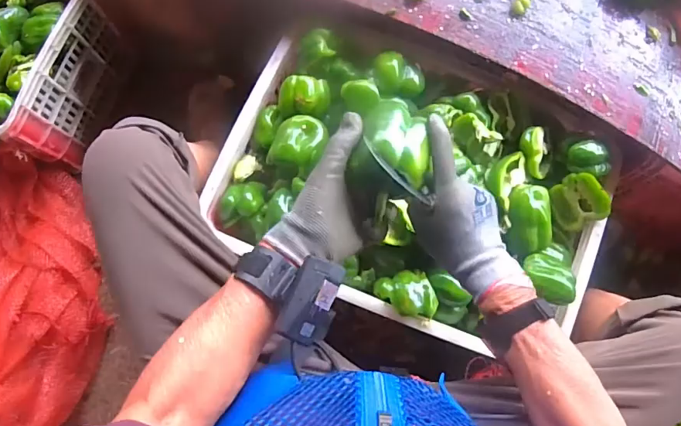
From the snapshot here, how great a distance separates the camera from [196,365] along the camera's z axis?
347 mm

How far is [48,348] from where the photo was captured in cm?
76.7

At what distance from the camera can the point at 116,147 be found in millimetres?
476

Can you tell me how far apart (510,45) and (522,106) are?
0.088 m

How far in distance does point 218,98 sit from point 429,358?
66.8 centimetres

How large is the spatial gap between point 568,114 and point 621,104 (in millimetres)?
77

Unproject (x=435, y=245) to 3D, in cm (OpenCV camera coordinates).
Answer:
(8.8, 3.0, 44.1)

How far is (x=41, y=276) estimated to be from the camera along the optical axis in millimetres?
813

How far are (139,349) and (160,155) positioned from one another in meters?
0.213

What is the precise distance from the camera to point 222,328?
14.45 inches

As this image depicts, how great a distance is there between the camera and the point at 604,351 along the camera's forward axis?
0.480 meters

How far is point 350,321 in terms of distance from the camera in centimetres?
89.0

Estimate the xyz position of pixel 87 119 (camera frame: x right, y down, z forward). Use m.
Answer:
(-0.518, -0.210, 0.872)

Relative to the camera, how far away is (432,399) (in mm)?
311

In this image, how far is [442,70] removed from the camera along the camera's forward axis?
2.095 ft

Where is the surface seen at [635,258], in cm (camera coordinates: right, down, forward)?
(58.0, 7.0, 81.0)

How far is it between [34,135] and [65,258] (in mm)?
253
